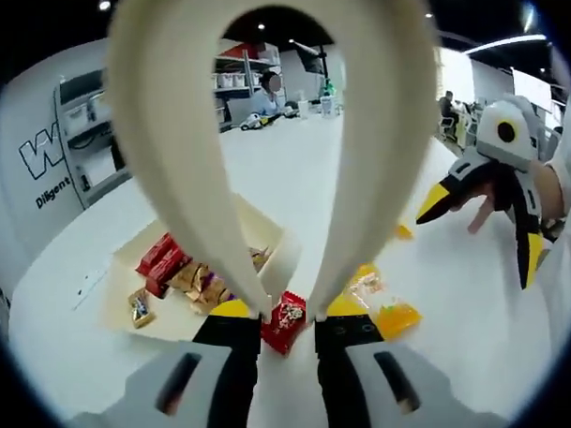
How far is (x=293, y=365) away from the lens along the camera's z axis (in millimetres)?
105

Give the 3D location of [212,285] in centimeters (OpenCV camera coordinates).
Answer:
(-6.0, 5.9, 14.8)

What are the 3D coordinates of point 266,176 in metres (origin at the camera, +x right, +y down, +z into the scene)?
(-0.037, -0.074, 0.387)

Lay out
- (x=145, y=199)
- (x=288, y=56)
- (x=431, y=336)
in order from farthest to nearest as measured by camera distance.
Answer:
1. (x=288, y=56)
2. (x=145, y=199)
3. (x=431, y=336)

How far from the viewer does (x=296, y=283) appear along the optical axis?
16.7 cm

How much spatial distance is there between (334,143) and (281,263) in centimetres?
45.6

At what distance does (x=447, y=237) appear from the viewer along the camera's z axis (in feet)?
0.56

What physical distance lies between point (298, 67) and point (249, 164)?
4373mm

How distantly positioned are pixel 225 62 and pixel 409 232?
3.46 meters

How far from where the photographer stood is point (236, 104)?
217.2 cm

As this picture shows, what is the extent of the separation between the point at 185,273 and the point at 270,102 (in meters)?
2.20

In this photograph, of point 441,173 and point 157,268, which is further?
point 441,173

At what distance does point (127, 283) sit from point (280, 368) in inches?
7.41

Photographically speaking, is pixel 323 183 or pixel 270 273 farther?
pixel 323 183

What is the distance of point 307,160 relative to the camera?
43.4 centimetres

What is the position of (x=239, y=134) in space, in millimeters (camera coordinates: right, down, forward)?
(-243, -418, 964)

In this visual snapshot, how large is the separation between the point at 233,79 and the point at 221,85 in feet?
1.09

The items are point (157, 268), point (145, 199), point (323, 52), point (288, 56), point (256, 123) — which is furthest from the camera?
point (288, 56)

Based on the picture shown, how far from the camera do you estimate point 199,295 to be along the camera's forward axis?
144 millimetres

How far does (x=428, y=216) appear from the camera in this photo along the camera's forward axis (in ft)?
0.54

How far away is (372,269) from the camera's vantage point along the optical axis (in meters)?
0.16

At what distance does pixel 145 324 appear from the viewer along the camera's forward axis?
0.13 meters

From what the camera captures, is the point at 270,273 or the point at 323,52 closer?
the point at 270,273
